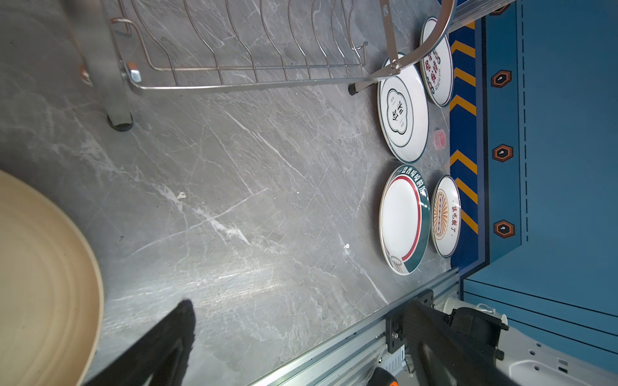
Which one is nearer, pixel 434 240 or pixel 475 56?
pixel 434 240

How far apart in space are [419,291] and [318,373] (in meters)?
0.33

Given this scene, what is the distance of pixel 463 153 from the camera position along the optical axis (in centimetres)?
66.7

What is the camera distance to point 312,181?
0.30 m

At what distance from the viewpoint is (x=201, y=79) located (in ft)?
0.70

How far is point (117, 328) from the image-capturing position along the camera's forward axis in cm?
17.5

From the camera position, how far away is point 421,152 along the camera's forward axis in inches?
18.65

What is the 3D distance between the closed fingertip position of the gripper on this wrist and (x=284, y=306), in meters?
0.20

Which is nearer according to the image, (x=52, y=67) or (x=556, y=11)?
(x=52, y=67)

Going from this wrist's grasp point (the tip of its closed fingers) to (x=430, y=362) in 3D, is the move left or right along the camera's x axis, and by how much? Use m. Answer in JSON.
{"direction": "right", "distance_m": 0.049}

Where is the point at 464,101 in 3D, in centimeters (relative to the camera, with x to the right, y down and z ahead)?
(50.7, -25.4, 67.0)

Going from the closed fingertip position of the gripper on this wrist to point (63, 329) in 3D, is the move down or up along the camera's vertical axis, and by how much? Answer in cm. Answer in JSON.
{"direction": "down", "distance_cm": 4.2}

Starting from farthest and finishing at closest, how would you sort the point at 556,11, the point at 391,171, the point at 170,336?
the point at 556,11, the point at 391,171, the point at 170,336

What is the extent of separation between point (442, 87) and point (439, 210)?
12.15 inches

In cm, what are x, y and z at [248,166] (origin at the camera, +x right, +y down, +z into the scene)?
(-5.9, -2.4, 24.4)

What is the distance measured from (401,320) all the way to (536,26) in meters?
0.77

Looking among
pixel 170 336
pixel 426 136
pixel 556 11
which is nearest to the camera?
pixel 170 336

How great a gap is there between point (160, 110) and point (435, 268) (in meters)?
0.66

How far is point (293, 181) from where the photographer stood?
281 mm

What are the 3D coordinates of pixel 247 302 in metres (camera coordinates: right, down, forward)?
(-0.060, 0.118, 0.241)

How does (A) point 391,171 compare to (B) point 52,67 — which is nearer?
(B) point 52,67

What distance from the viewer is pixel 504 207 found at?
1.951ft

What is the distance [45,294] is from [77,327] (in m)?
0.03

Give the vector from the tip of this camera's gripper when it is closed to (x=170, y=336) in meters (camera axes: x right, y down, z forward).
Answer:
(-0.044, -0.003, -0.019)

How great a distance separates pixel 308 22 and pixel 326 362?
45.6 cm

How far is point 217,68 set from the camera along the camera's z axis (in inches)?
8.74

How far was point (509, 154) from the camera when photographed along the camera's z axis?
59.0cm
